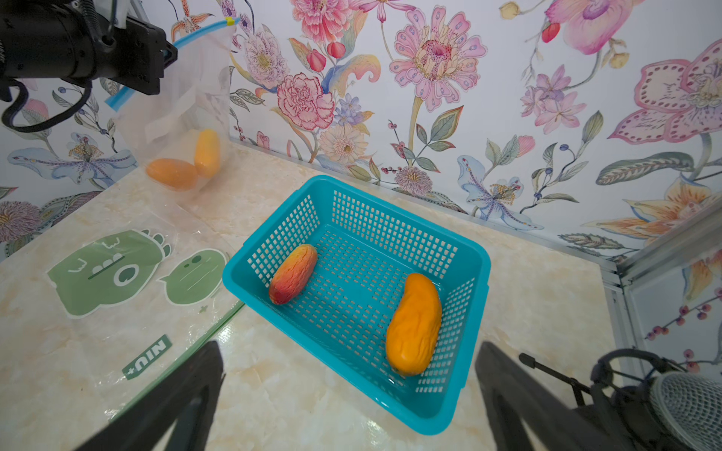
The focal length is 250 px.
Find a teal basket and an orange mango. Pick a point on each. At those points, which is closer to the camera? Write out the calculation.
Teal basket: pixel (374, 243), depth ≈ 51.9 cm
Orange mango: pixel (291, 276), depth ≈ 43.2 cm
Depths: 43.2 < 51.9
Closer to the camera: orange mango
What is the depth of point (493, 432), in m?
0.09
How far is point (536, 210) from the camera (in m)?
0.53
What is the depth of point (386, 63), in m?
0.46
